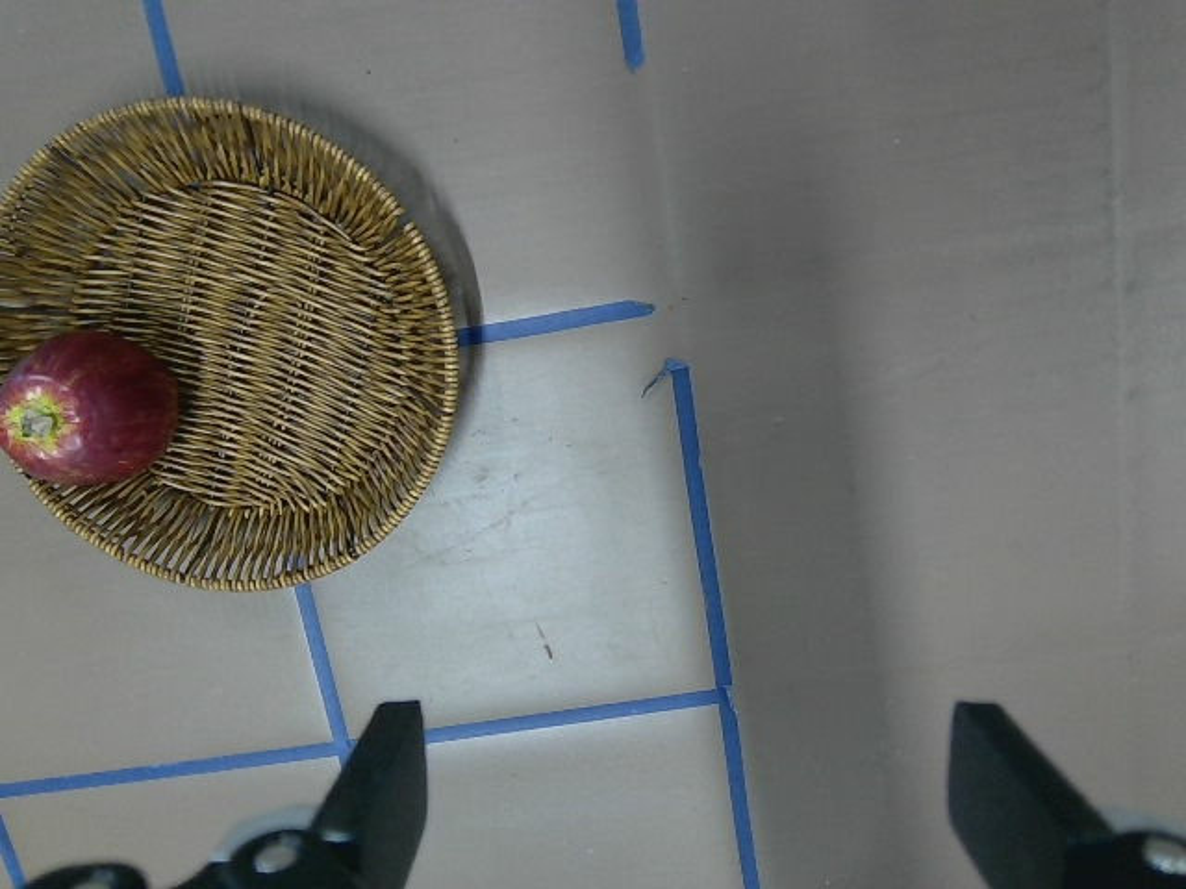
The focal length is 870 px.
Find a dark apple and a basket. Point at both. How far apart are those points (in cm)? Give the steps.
Dark apple: pixel (86, 406), depth ≈ 41.2 cm
Basket: pixel (260, 315), depth ≈ 47.2 cm
Gap in the image plane ≈ 7.9 cm
Depth gap = 47.2 - 41.2 = 6.0 cm
Total distance = √(gap in the image plane² + depth gap²) = √(7.9² + 6.0²) = 9.9 cm
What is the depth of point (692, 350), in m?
0.479
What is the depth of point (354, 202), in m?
0.442
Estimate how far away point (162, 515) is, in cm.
49.0
